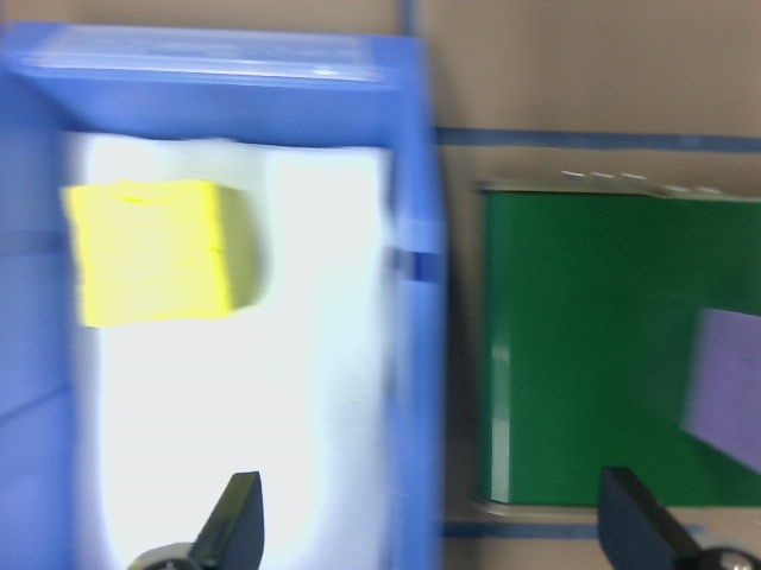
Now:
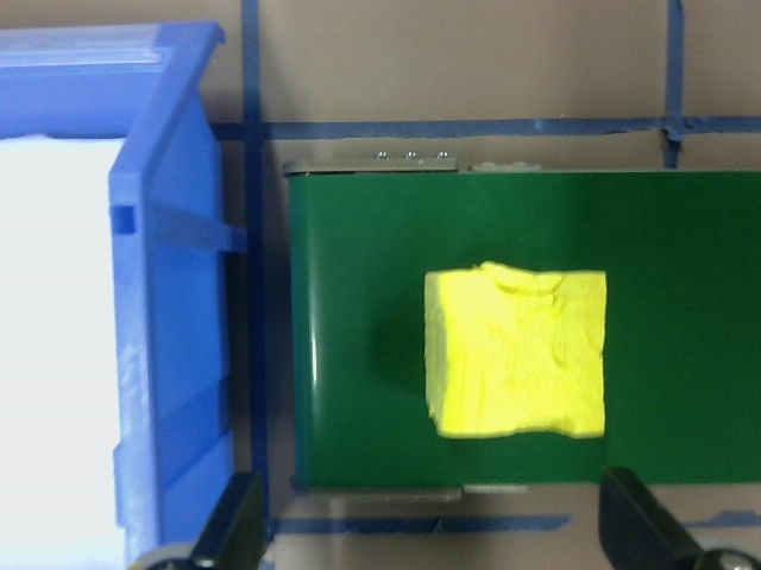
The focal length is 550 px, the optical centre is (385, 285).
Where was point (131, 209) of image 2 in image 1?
moved
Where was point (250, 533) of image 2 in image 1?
on the gripper
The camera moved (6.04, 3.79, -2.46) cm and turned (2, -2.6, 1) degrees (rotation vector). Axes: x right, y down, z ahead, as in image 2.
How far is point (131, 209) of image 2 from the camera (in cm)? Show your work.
In image 1: it moved, so can't triangulate
Depth by eye: about 21.3 cm
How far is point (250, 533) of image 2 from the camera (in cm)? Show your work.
In image 1: it moves with the camera, so can't triangulate
Depth by eye: about 12.7 cm
